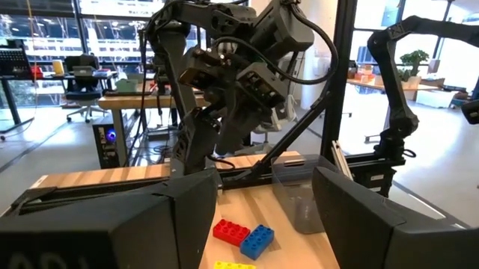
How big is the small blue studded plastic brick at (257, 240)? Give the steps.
True span ~ 6.7 cm
Opposite edges: (245, 255), (269, 227)
Apparent span = sqrt((269 - 245)**2 + (255 - 227)**2) = 37 px
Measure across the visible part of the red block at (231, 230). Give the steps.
True span ~ 3.5 cm
Opposite edges: (227, 241), (234, 223)
Apparent span = sqrt((234 - 227)**2 + (241 - 223)**2) = 19 px
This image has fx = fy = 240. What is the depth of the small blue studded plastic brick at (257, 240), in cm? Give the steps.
Depth = focal length * true span / apparent span = 240 * 6.7 / 37 = 43.5 cm
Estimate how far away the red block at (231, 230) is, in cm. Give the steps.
Depth = focal length * true span / apparent span = 240 * 3.5 / 19 = 44.2 cm
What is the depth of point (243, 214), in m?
0.521
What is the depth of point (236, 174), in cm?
65.2
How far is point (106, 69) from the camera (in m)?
3.814
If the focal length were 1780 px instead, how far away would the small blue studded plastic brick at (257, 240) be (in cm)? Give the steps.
Depth = focal length * true span / apparent span = 1780 * 6.7 / 37 = 322.3 cm
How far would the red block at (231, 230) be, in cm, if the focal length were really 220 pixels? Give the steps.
Depth = focal length * true span / apparent span = 220 * 3.5 / 19 = 40.5 cm
